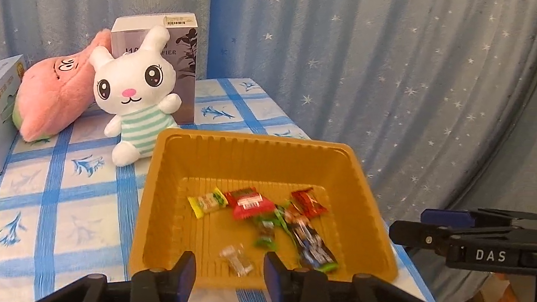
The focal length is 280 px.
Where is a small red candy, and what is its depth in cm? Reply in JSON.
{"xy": [308, 202], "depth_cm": 37.1}
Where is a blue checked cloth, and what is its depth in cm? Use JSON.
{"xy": [29, 215], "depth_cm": 32.2}
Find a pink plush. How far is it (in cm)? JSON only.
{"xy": [53, 97], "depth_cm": 37.5}
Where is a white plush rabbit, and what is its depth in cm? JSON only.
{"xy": [138, 101], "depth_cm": 35.9}
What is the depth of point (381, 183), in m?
1.048
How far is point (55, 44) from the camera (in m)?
0.532
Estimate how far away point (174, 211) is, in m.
0.356
